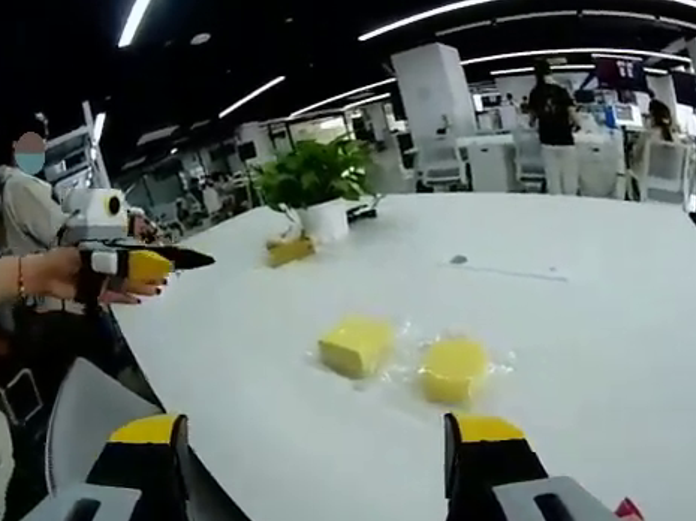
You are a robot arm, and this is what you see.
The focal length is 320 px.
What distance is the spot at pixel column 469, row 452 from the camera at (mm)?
79
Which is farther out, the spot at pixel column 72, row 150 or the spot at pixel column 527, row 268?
spot at pixel column 72, row 150
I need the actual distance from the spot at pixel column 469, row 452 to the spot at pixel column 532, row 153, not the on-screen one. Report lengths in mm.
3301
